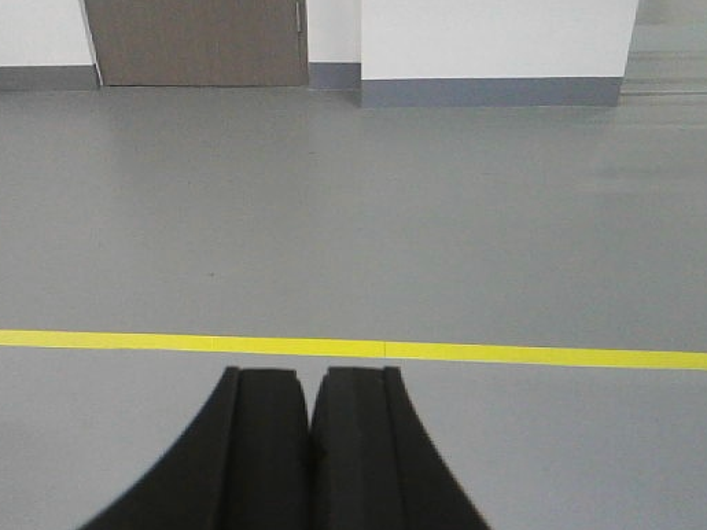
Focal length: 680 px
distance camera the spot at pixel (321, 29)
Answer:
2.70 metres
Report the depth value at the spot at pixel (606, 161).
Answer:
2.17 metres
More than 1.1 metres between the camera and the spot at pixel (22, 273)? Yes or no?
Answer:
yes
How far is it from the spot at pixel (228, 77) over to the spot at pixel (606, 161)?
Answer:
1.54 metres
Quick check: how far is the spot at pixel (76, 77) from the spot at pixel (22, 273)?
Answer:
1.45 metres
